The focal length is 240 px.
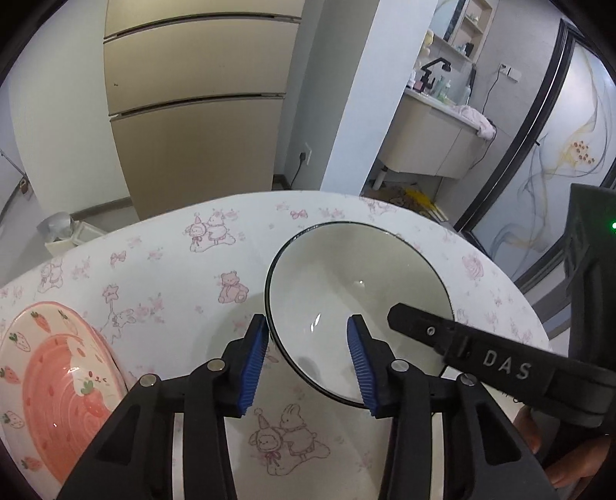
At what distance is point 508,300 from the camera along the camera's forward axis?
0.230m

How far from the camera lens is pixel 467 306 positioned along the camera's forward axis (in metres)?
0.209

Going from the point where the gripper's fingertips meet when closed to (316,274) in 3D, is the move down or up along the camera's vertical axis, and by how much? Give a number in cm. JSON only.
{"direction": "up", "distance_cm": 2.5}

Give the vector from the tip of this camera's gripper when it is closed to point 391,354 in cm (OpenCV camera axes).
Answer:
(3.4, 0.4, -4.5)

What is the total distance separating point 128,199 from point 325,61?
4.153 feet

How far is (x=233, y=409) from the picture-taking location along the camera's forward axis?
63 millimetres

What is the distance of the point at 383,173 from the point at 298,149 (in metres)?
0.709

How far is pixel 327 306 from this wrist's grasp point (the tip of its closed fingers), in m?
0.042

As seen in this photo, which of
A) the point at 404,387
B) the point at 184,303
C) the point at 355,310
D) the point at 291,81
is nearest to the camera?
the point at 404,387

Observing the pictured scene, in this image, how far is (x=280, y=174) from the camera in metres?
1.388

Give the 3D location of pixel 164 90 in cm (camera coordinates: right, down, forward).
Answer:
(-36.6, -43.1, 40.0)

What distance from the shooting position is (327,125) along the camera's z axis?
0.841 m

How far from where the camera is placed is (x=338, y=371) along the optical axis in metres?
0.146

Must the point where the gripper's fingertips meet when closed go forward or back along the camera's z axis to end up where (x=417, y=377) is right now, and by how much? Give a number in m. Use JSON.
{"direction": "back", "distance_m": 0.062}

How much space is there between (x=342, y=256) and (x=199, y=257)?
0.380ft

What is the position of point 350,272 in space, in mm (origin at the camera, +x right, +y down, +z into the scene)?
(31, 9, 171)

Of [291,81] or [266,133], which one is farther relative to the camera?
[291,81]

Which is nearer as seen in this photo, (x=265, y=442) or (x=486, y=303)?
(x=265, y=442)

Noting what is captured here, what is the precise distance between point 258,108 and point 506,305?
2.333 ft

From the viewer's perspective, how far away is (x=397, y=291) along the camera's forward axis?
16.3 centimetres

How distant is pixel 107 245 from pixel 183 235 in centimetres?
8.4

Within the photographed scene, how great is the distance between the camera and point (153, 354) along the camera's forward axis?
0.126 meters

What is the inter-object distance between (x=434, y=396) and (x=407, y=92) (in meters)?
1.082

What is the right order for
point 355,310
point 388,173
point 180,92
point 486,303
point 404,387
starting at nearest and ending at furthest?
point 404,387
point 355,310
point 486,303
point 180,92
point 388,173

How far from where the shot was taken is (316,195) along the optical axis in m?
0.263

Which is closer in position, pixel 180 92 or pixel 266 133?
pixel 180 92

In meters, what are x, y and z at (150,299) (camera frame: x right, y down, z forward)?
(-0.120, 0.031, 0.149)
